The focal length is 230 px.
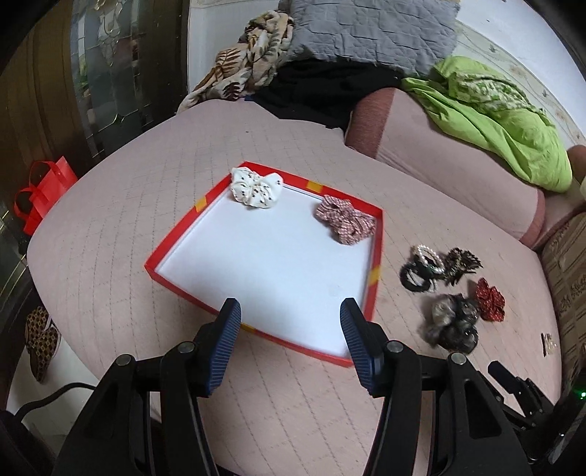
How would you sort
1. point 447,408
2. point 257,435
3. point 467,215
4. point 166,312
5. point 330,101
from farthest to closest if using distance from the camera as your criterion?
point 330,101 > point 467,215 > point 166,312 > point 257,435 > point 447,408

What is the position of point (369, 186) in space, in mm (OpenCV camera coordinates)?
(170, -128, 457)

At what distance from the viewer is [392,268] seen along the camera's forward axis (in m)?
0.323

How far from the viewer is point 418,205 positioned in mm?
449

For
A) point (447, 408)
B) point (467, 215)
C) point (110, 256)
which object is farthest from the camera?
point (467, 215)

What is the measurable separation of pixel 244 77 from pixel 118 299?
0.731 m

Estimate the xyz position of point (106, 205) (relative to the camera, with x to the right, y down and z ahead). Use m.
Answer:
(-0.350, -0.075, 0.315)

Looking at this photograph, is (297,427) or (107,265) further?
(107,265)

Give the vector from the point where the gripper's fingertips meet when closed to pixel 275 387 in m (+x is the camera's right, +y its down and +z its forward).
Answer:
(-0.016, 0.111, 0.066)

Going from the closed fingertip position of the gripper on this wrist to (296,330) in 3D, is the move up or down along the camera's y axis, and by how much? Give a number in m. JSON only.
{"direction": "down", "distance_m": 0.061}

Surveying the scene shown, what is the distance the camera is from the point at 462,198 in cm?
52.5

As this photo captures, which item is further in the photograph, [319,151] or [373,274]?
[319,151]

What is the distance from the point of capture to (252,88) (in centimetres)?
64.5

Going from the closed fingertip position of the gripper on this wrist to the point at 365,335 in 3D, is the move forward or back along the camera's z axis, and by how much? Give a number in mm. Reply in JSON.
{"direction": "back", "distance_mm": 48}

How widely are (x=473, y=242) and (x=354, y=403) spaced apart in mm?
458

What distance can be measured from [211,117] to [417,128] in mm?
596

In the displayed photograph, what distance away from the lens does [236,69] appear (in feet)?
1.878

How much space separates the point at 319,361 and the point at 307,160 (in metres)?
0.408

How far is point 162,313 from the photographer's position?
0.730 feet

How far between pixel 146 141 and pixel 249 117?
307 millimetres

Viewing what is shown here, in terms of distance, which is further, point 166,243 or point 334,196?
point 334,196

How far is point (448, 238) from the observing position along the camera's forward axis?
0.393m

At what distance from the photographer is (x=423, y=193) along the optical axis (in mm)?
491

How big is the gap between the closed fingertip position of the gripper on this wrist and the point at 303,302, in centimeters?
13.7

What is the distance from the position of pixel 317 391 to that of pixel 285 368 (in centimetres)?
4.2

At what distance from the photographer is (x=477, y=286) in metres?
0.300

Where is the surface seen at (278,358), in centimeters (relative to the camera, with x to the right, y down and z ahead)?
(-1.4, 12.0, 21.7)
